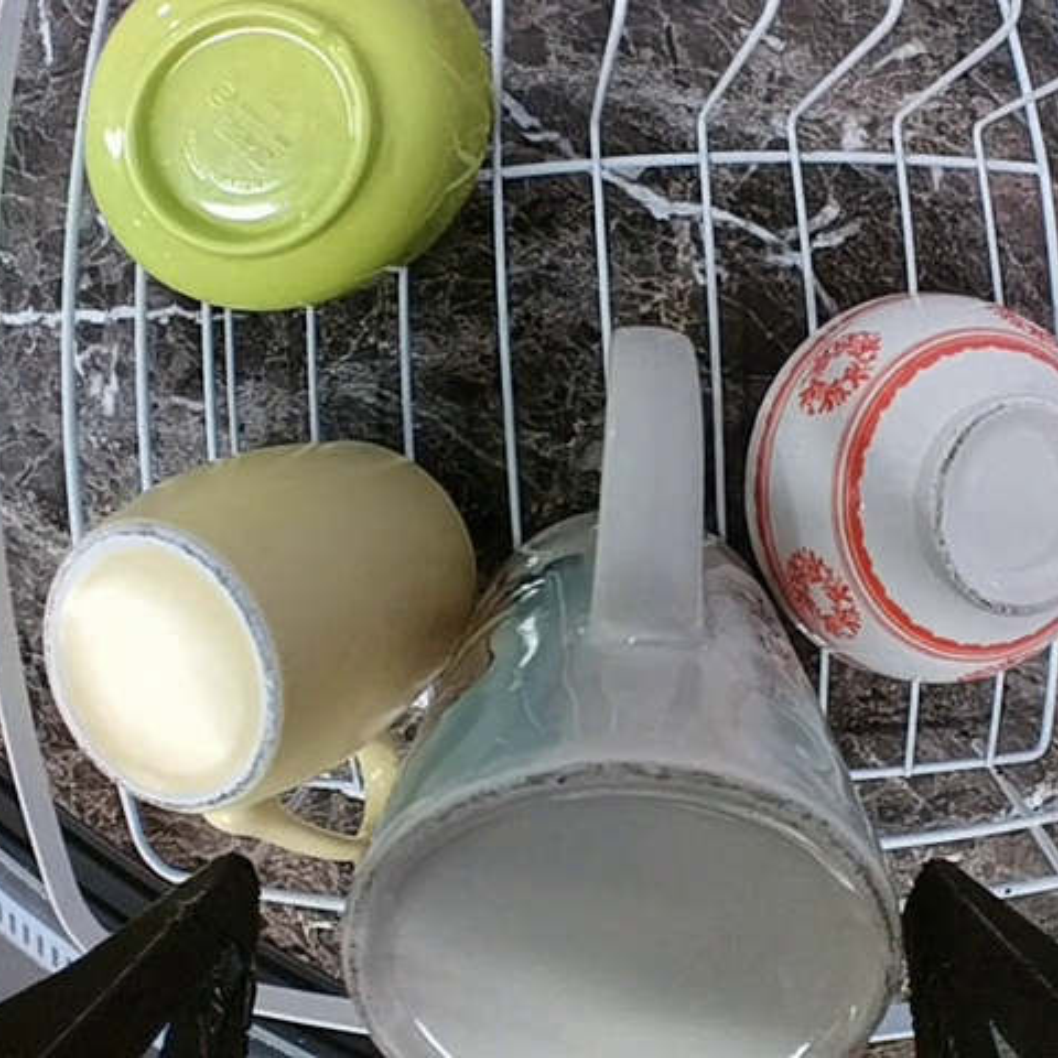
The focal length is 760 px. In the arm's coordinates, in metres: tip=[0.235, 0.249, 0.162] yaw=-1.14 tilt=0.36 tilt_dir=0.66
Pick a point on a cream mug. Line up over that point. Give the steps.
Cream mug: at (256, 616)
Spot straight below the gripper: (583, 914)
Error right in the image ≈ -0.057 m
Error up in the image ≈ 0.035 m
Image right, in the arm's axes = (cos(yaw), sin(yaw)) = (cos(-1.14), sin(-1.14)) = (0.418, -0.909)
Image up, in the arm's axes = (-sin(yaw), cos(yaw)) = (0.909, 0.418)
Move = error right × image right + error up × image up = -0.057 × (0.418, -0.909) + 0.035 × (0.909, 0.418) = (0.008, 0.066) m
Target = tip + move = (0.235, 0.249) + (0.008, 0.066) = (0.243, 0.315) m
Distance to move = √(0.008² + 0.066²) = 0.066 m
Lined up before moving (within 0.02 m)? 0.066 ≥ 0.02, so no
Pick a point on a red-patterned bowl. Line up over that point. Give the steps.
Red-patterned bowl: at (933, 483)
Spot straight below the gripper: (583, 914)
Error right in the image ≈ 0.070 m
Error up in the image ≈ 0.055 m
Image right, in the arm's axes = (cos(yaw), sin(yaw)) = (cos(-1.14), sin(-1.14)) = (0.418, -0.909)
Image up, in the arm's axes = (-sin(yaw), cos(yaw)) = (0.909, 0.418)
Move = error right × image right + error up × image up = 0.070 × (0.418, -0.909) + 0.055 × (0.909, 0.418) = (0.079, -0.041) m
Target = tip + move = (0.235, 0.249) + (0.079, -0.041) = (0.314, 0.208) m
Distance to move = √(0.079² + (-0.041)²) = 0.089 m
Lined up before moving (within 0.02 m)? 0.089 ≥ 0.02, so no
